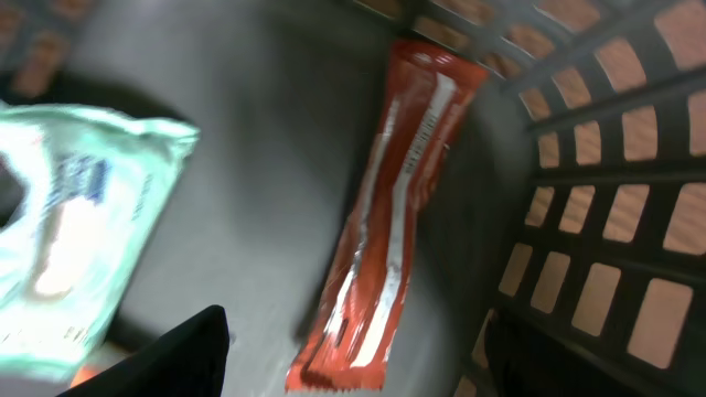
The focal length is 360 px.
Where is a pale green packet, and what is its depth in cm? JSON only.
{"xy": [94, 160], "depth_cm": 14.1}
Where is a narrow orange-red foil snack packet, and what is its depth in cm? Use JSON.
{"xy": [435, 81], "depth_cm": 18.4}
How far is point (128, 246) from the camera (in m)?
0.158
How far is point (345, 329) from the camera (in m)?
0.166
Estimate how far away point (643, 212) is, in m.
0.127
